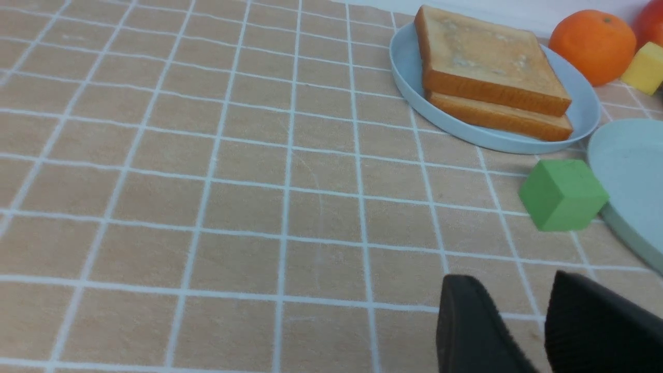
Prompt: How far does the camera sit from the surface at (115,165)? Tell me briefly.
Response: The surface at (115,165) has a depth from the camera of 28.4 centimeters.

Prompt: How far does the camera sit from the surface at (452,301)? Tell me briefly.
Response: The surface at (452,301) has a depth from the camera of 10.2 centimeters.

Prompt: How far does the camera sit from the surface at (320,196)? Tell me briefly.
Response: The surface at (320,196) has a depth from the camera of 29.8 centimeters.

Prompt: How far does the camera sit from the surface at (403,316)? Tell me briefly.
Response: The surface at (403,316) has a depth from the camera of 24.9 centimeters.

